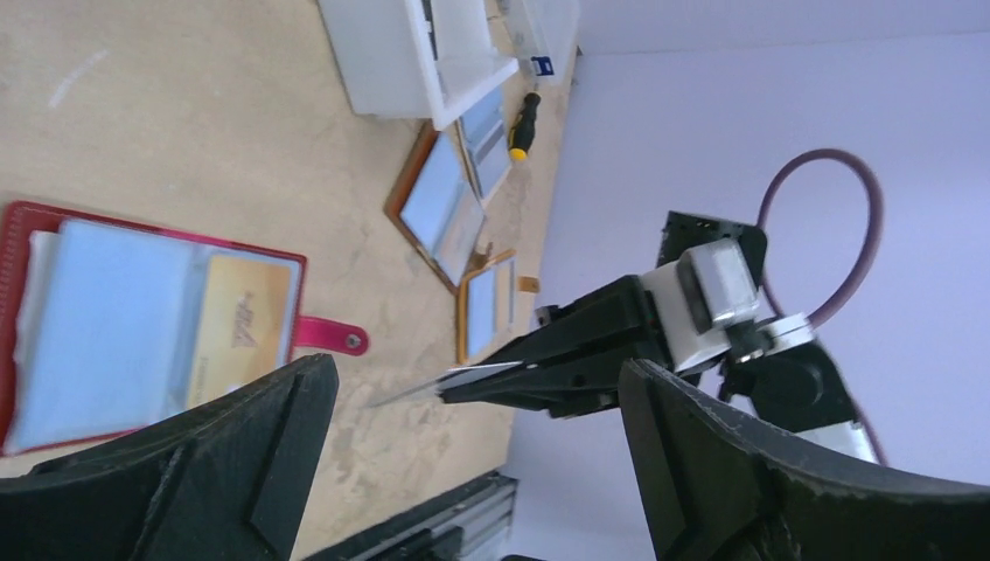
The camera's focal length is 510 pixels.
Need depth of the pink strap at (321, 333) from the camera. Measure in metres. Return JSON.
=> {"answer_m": 0.352}
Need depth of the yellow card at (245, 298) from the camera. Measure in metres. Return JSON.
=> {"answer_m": 0.290}
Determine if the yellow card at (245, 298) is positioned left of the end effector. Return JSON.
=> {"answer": true}
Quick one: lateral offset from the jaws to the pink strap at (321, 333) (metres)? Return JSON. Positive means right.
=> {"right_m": -0.118}
